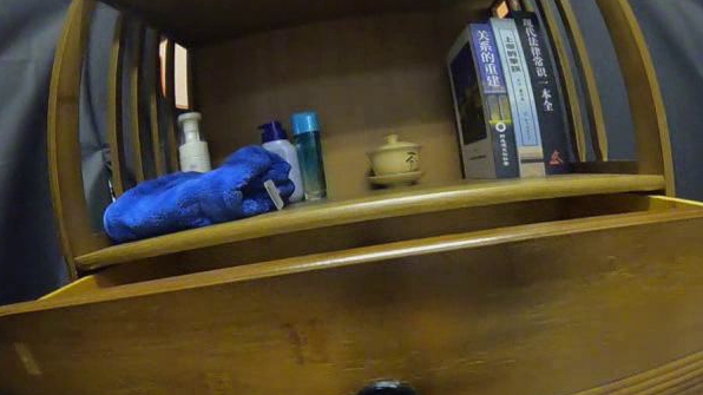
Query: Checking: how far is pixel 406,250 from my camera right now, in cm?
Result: 14.2 centimetres
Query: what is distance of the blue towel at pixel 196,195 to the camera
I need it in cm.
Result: 34.3 centimetres
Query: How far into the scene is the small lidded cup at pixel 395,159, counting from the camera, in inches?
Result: 22.4 inches
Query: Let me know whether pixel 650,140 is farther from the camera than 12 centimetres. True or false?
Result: True
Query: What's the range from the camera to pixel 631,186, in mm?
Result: 273 millimetres
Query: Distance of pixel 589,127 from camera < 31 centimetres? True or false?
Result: False
